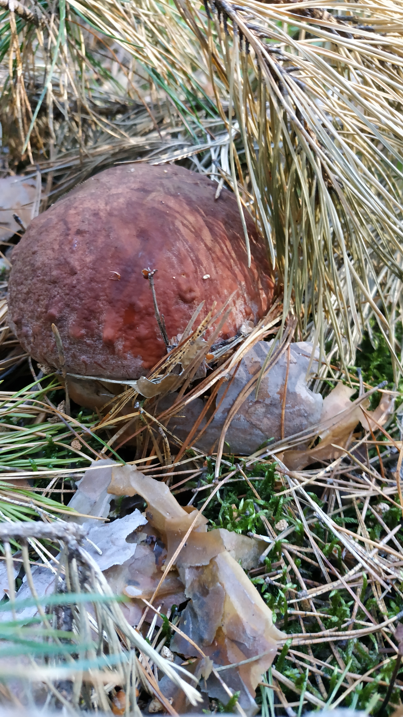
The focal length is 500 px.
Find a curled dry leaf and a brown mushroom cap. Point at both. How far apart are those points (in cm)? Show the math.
Curled dry leaf: pixel (340, 426), depth ≈ 23.7 cm
Brown mushroom cap: pixel (114, 259), depth ≈ 20.7 cm
Gap in the image plane ≈ 12.6 cm
Depth gap = 23.7 - 20.7 = 3.0 cm
Distance = sqrt(gap in the image plane^2 + depth gap^2) = sqrt(12.6^2 + 3.0^2) = 13.0 cm
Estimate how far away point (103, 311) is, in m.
0.205
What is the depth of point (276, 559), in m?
0.198
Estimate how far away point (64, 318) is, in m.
0.211
